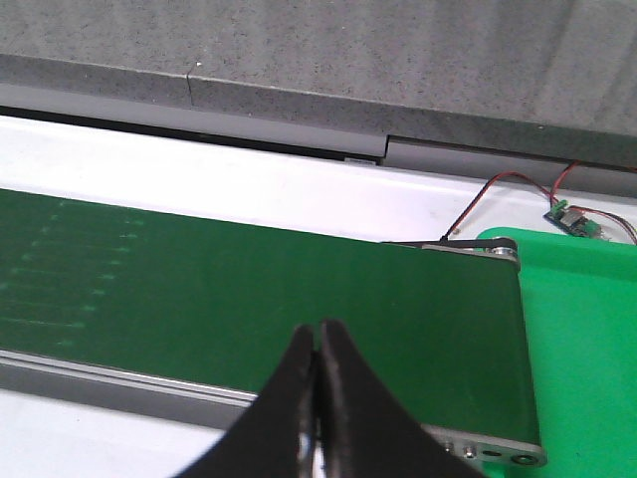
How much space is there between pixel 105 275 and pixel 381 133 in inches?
12.55

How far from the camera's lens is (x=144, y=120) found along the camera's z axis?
1.938 feet

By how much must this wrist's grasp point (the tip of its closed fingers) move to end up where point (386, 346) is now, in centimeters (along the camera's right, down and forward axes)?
(4.7, 5.2, 22.9)

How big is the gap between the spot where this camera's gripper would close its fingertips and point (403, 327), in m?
0.251

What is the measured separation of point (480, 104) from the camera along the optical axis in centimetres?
51.5

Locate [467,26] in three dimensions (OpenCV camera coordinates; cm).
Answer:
(19.9, -26.2, 64.5)

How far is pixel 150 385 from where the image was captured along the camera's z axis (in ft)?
1.073

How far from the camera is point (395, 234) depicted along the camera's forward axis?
506mm

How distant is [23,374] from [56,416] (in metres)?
0.043

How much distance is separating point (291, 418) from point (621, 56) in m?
0.692

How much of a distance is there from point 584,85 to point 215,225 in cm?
43.5

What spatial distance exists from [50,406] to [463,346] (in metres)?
0.308

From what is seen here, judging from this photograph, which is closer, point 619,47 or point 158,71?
point 158,71

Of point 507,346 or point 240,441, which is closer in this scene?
point 240,441

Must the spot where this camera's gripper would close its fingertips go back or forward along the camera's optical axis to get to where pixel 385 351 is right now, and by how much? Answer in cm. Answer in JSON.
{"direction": "forward", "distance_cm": 22.7}

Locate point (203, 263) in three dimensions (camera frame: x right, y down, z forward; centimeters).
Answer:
(-8.9, 2.9, 39.0)

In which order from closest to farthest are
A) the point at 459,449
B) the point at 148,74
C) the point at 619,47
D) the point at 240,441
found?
the point at 240,441 < the point at 459,449 < the point at 148,74 < the point at 619,47

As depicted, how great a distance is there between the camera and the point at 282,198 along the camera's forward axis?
53.7 cm

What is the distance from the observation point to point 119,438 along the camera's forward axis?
357 mm

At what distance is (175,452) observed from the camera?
1.155 ft

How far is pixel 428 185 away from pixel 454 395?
0.945 feet

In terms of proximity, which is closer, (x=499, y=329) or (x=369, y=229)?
(x=499, y=329)

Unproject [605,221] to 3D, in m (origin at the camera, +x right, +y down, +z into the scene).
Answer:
(0.311, -0.006, 0.529)

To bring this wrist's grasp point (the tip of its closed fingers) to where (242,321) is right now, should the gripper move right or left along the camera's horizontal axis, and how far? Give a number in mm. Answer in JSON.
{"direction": "left", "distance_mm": 56}

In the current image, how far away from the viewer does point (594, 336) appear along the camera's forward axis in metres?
0.431

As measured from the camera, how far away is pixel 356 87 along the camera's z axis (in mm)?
532

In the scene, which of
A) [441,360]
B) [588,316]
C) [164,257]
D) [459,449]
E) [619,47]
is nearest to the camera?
[459,449]
